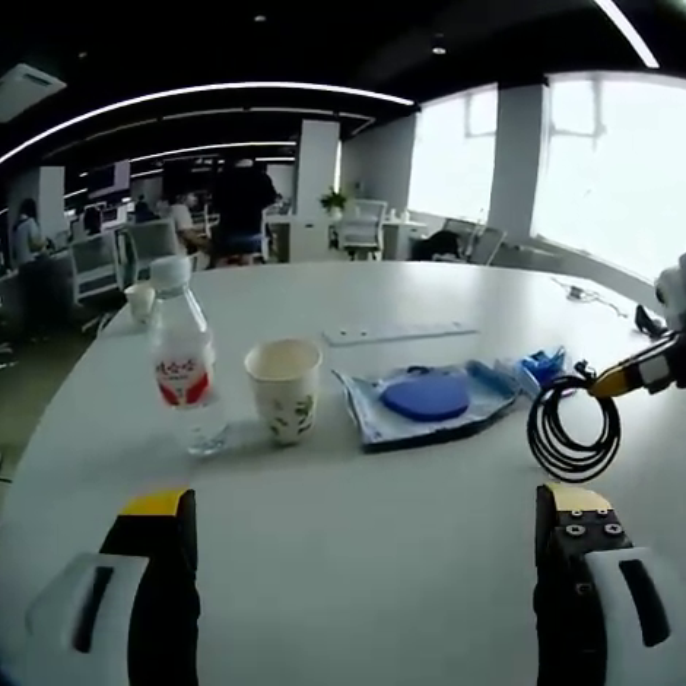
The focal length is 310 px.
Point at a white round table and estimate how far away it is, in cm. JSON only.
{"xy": [342, 583], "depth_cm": 16.9}
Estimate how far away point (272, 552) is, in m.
0.185
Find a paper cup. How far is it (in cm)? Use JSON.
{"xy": [285, 387], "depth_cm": 24.5}
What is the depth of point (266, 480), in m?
0.244
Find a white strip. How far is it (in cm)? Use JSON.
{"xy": [400, 332], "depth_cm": 52.7}
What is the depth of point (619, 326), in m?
0.737
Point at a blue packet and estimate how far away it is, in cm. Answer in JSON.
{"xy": [539, 365], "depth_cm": 39.3}
